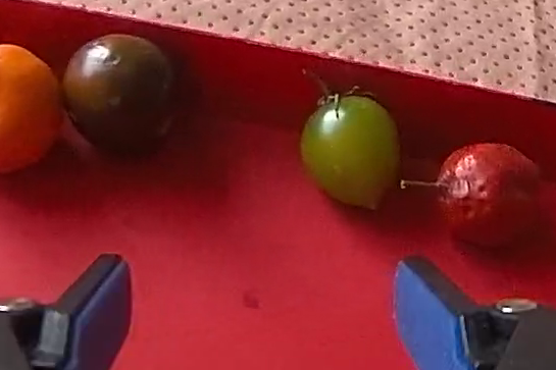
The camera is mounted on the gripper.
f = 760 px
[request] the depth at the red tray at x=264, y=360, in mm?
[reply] Approximately 201 mm.
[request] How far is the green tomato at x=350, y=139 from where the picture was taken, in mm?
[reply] Approximately 229 mm.
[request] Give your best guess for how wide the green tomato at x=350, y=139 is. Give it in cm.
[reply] Approximately 3.0 cm.
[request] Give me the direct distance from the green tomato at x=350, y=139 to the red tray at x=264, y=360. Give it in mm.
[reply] Approximately 71 mm.
